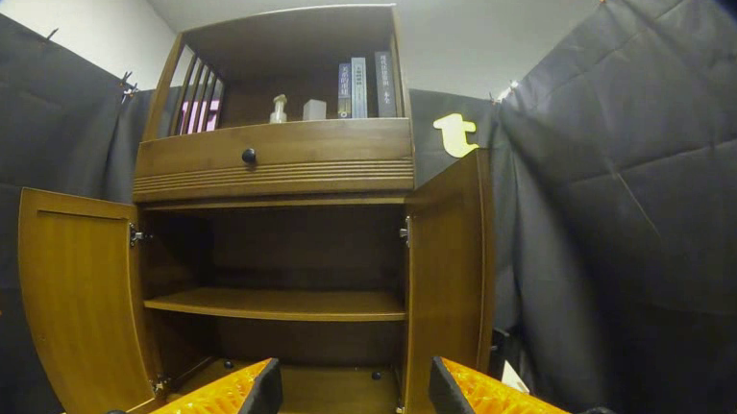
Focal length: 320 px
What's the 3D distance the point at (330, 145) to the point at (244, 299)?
415 mm
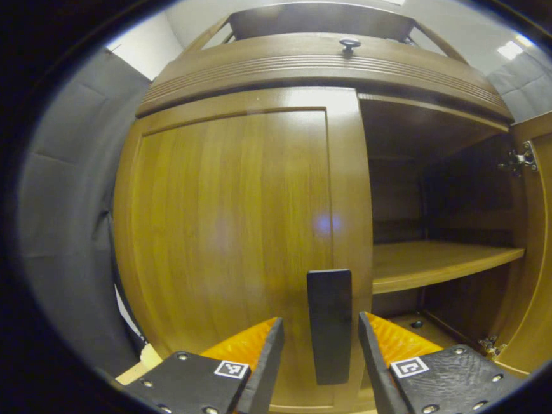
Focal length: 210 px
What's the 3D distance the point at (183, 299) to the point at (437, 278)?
281 mm
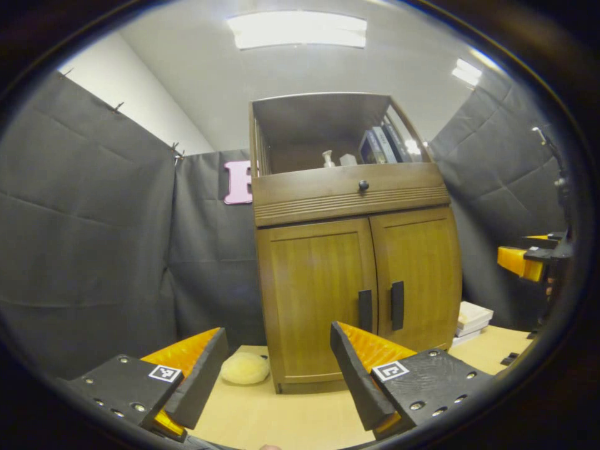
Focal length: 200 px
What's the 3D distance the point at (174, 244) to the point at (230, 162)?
785 mm
